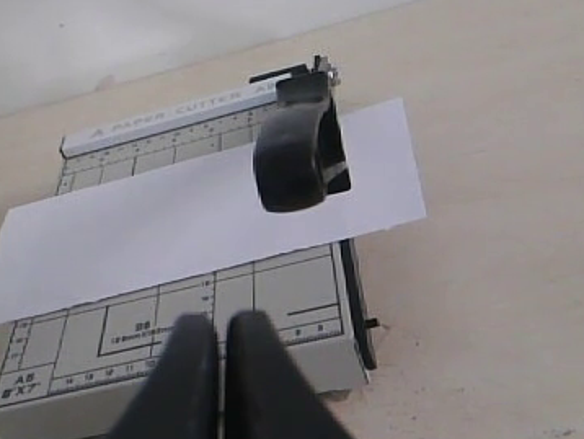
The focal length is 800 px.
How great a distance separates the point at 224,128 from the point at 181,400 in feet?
1.38

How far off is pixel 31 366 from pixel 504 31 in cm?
38.2

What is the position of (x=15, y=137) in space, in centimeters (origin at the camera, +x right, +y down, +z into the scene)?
(-23.1, -6.8, 65.6)

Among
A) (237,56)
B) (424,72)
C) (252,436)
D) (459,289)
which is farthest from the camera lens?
(237,56)

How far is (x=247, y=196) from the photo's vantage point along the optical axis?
444mm

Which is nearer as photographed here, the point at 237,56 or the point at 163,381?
the point at 163,381

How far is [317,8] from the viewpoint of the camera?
636mm

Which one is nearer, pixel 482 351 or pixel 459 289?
pixel 482 351

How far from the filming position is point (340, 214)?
0.41 meters

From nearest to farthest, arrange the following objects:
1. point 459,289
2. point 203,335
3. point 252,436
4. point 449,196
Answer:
point 252,436 → point 203,335 → point 459,289 → point 449,196

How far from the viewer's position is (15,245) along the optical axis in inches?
18.52

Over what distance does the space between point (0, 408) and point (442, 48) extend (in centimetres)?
37.5

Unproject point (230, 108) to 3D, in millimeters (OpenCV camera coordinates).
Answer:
(-39, -71, 513)

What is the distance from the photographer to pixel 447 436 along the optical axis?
1.140 feet

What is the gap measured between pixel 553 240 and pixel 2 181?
1.325 feet

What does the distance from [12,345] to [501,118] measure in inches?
12.10

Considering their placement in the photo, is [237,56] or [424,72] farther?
[237,56]

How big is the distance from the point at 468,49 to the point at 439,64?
2.3 cm

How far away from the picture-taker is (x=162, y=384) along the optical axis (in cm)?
9.4

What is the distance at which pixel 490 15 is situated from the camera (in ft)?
1.92

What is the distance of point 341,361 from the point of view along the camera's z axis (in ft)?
1.18

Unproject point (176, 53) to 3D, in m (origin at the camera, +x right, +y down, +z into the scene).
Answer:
(-0.096, -0.139, 0.657)

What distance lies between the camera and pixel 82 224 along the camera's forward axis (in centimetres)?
46.7
